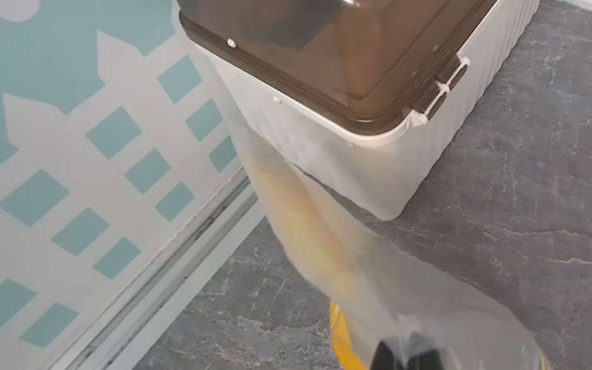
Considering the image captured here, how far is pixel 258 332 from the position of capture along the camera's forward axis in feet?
1.12

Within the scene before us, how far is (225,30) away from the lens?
27.1cm

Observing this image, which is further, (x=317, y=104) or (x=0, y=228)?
(x=0, y=228)

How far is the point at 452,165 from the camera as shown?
36.3 centimetres

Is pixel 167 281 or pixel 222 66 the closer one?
pixel 222 66

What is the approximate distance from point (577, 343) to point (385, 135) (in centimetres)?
20.0

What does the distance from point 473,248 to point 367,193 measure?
9.7cm

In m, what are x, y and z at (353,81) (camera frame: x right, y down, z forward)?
(0.030, -0.050, 0.215)

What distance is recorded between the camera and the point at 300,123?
0.964 feet

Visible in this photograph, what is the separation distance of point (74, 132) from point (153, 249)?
138 mm

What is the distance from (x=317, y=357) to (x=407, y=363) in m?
0.25

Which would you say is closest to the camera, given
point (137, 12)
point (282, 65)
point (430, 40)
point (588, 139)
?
point (430, 40)

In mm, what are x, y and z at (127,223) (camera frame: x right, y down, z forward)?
(-130, 25, 398)

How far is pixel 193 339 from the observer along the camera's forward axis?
351 mm

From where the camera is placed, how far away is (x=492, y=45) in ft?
1.04

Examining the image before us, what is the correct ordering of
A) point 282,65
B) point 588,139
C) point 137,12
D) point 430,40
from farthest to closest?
1. point 588,139
2. point 137,12
3. point 282,65
4. point 430,40

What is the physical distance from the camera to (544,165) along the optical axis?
1.117 feet

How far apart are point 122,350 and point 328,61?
10.36 inches

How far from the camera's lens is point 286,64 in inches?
9.80

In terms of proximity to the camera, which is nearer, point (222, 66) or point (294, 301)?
point (222, 66)

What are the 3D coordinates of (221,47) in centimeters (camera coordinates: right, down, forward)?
(-4.5, -8.4, 28.4)

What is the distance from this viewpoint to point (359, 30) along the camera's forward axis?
19.0 centimetres

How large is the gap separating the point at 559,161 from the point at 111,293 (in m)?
0.40
